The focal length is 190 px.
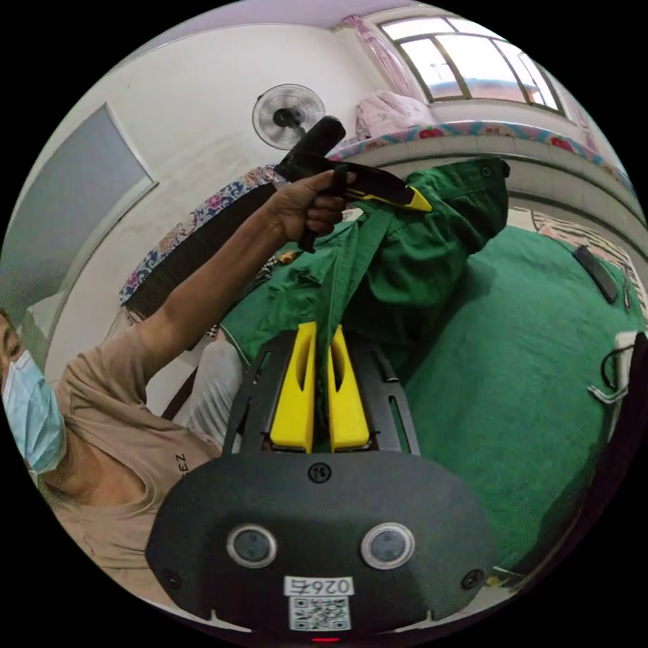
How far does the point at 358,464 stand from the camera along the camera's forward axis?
0.04m

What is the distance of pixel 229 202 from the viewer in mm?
1079

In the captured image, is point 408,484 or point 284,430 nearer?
point 408,484

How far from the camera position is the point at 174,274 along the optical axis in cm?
102.9

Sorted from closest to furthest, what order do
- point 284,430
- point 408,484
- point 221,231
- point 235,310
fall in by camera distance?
1. point 408,484
2. point 284,430
3. point 235,310
4. point 221,231

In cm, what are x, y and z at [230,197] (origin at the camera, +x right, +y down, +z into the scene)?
(-66.9, -92.6, 106.8)

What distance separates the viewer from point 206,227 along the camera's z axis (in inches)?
41.51

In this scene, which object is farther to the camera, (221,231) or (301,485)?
(221,231)

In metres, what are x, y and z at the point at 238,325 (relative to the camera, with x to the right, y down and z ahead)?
(-0.350, -0.008, 0.728)

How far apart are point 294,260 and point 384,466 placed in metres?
0.94

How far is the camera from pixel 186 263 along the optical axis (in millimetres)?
1059

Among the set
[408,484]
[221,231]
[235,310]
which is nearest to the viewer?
[408,484]

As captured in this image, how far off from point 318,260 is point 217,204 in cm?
100.4

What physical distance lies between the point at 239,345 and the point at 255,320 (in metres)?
0.12

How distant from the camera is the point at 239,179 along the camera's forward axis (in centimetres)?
105.6

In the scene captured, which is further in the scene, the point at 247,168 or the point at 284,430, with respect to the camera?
the point at 247,168

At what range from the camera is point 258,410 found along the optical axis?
0.07 meters

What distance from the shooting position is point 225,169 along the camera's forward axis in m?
1.04

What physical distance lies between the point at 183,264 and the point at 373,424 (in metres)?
1.47

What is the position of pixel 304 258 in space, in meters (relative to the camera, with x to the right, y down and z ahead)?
(-0.093, -0.319, 0.850)

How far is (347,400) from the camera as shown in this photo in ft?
0.23

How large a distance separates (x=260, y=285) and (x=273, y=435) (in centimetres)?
92.7
